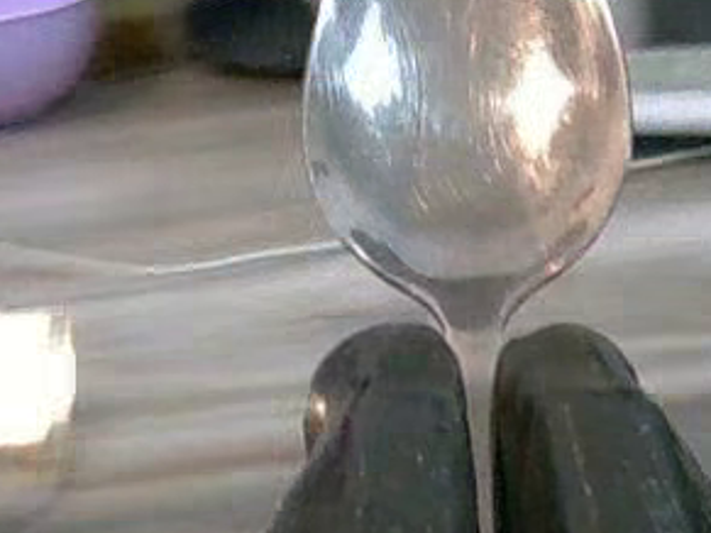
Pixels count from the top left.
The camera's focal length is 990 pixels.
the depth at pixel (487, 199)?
4.6 inches
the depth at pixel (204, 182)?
17.6 inches
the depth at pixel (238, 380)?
11.1 inches
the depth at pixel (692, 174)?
15.9 inches
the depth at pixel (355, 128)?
4.9 inches
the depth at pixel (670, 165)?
16.3 inches
